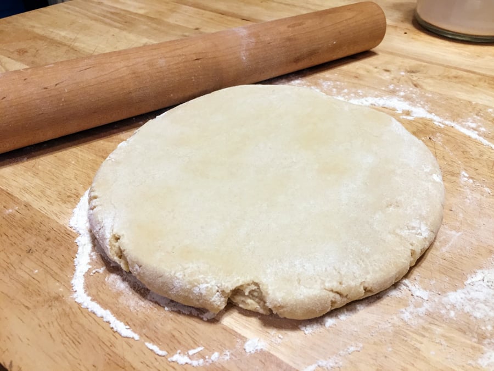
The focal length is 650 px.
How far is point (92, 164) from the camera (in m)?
0.477
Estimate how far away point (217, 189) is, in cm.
40.4
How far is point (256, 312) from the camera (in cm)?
37.4
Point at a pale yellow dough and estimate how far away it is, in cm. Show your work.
Pixel: (267, 200)
Endpoints: (91, 206), (443, 198)
Apparent span = sqrt((443 - 91)**2 + (206 - 198)**2) = 352 px
Actual span ~ 21.5 cm
Depth = focal length * actual span / apparent span = 650 * 21.5 / 352 = 39.7 cm
